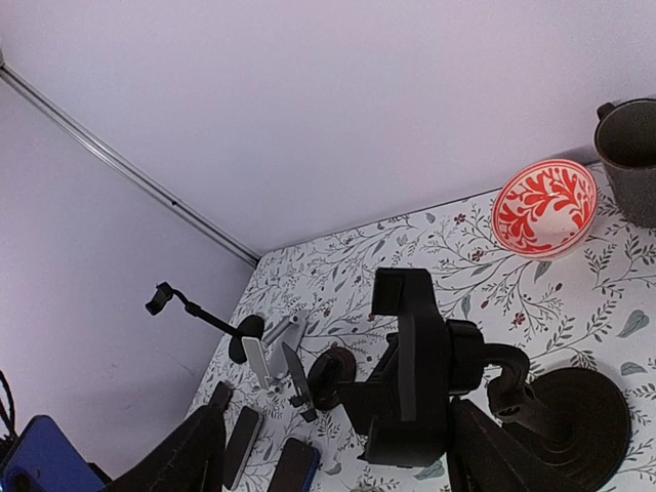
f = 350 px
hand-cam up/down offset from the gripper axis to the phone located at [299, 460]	down by 32.9 centimetres
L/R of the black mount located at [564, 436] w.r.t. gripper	right
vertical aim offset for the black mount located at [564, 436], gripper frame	down by 11.7 centimetres
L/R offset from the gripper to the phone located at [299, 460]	left by 3.9 centimetres
